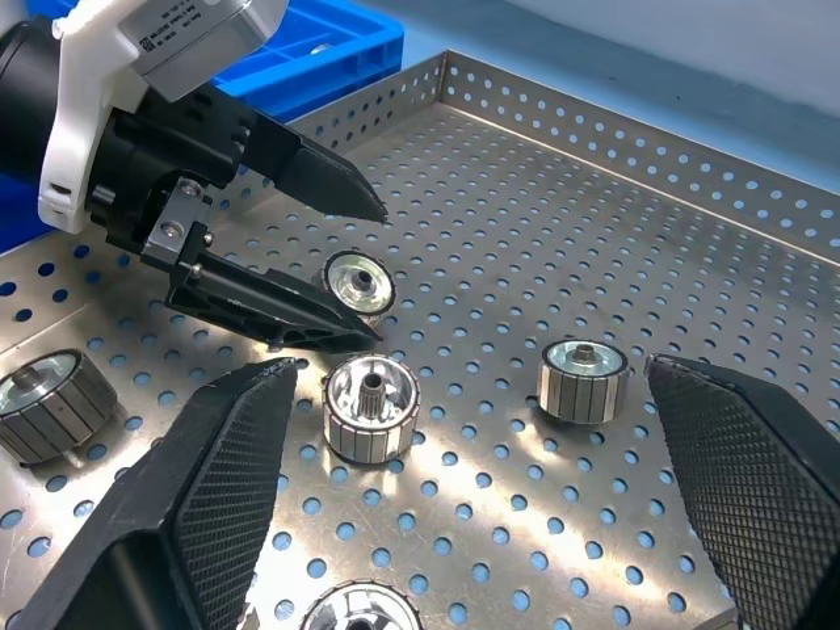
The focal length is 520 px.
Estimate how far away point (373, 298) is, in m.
0.242
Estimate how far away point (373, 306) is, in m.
0.241
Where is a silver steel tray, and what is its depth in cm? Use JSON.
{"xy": [553, 217], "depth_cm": 34.5}
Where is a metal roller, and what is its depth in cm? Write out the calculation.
Location: (584, 373)
Edges: (539, 372), (623, 390)
Size in pixels = √((623 - 539)² + (390 - 372)²) = 86 px
Real size ≈ 3.5 cm
Distance from the camera = focal length · real size / size in pixels = 520 · 3.5 / 86 = 21.2 cm
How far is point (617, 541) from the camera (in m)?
0.197
